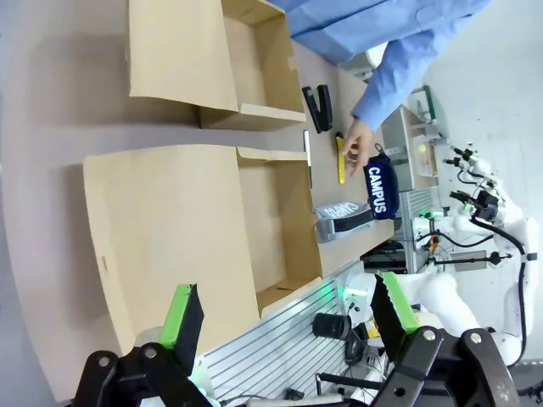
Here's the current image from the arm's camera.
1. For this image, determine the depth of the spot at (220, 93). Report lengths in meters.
Estimated at 0.380 meters.
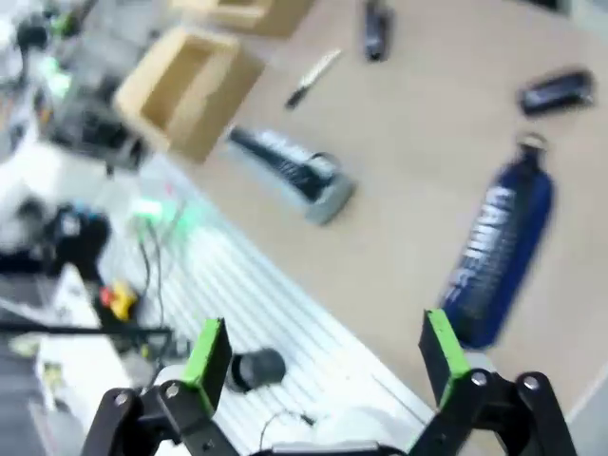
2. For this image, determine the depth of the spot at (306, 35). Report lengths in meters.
Estimated at 0.585 meters.
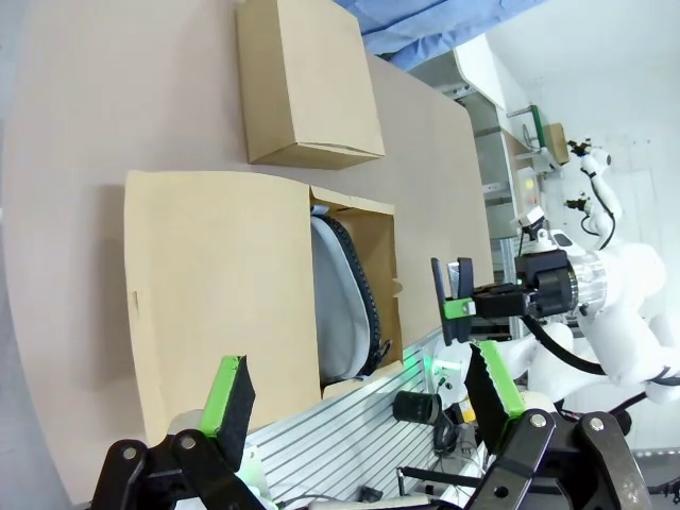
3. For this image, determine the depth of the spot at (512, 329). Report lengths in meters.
Estimated at 1.940 meters.
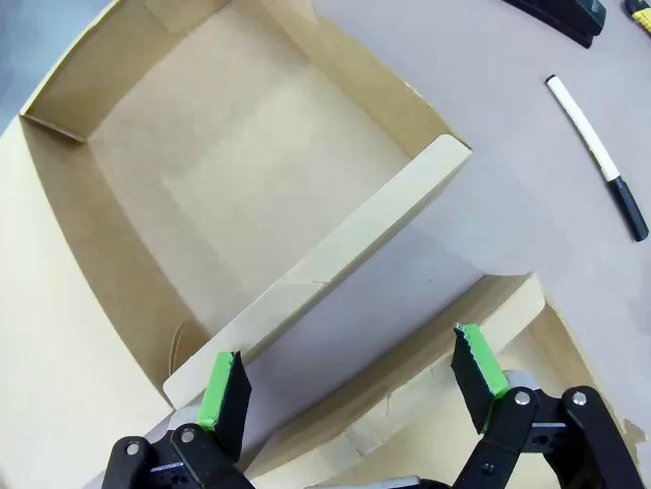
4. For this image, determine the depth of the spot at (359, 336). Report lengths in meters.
Estimated at 0.237 meters.
